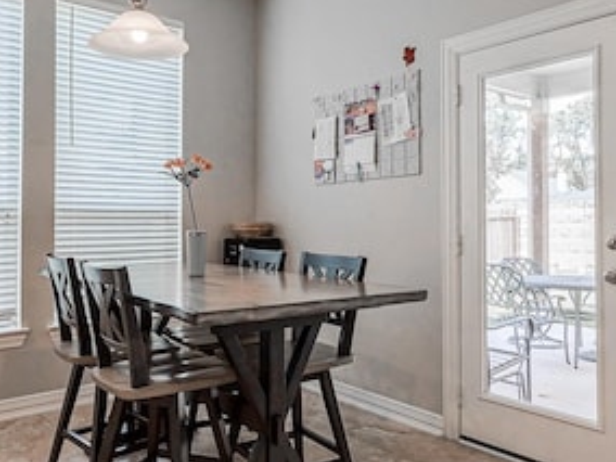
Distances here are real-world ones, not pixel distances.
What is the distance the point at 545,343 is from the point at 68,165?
9.42 feet

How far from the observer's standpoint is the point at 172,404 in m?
2.16

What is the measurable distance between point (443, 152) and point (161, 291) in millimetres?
1769

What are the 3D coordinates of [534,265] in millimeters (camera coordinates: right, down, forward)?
(1062, 148, 3006)

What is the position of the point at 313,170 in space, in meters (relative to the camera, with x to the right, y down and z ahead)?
(0.03, -0.44, 4.24)

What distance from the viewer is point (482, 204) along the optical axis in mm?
3195

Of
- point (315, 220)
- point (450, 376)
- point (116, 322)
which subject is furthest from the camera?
point (315, 220)

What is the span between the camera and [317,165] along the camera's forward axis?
420cm

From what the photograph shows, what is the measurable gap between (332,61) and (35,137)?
1959 millimetres

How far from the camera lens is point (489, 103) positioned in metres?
3.14

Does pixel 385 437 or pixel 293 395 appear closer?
pixel 293 395

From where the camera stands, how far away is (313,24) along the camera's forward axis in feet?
13.8

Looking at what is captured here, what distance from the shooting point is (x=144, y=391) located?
207cm

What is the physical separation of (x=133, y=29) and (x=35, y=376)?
7.31ft

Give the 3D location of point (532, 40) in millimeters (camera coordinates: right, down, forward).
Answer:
(1059, -917, 2900)

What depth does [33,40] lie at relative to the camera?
11.7 ft

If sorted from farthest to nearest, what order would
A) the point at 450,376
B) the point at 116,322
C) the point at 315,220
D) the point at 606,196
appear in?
the point at 315,220 > the point at 450,376 > the point at 606,196 > the point at 116,322

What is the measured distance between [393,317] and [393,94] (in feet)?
4.34

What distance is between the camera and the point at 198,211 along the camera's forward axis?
4.42 metres

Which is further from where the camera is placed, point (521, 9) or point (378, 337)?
point (378, 337)

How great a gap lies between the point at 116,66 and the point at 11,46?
2.18ft

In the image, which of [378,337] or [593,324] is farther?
[378,337]

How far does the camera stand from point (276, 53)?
452 centimetres
